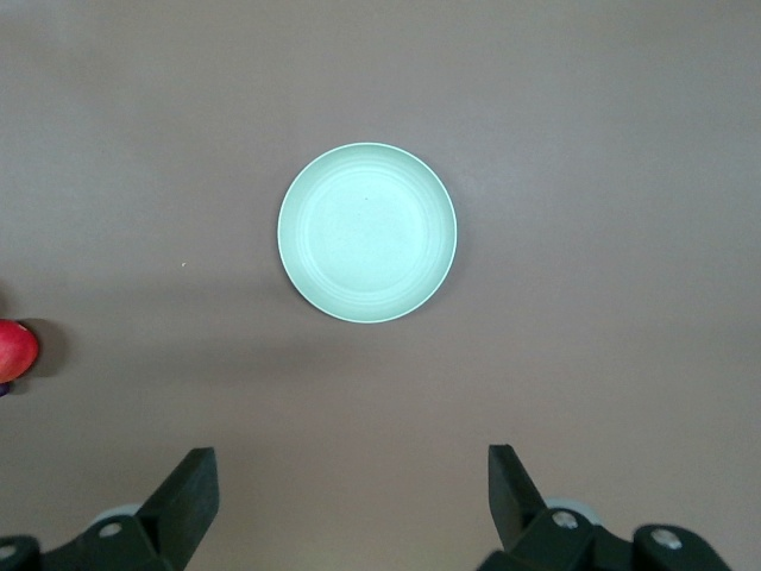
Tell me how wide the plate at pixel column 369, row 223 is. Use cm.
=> 22.3
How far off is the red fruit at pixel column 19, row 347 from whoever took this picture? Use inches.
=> 22.0
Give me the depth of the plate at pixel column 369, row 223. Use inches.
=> 23.4
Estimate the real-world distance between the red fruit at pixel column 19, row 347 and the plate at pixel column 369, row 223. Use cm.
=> 45.7
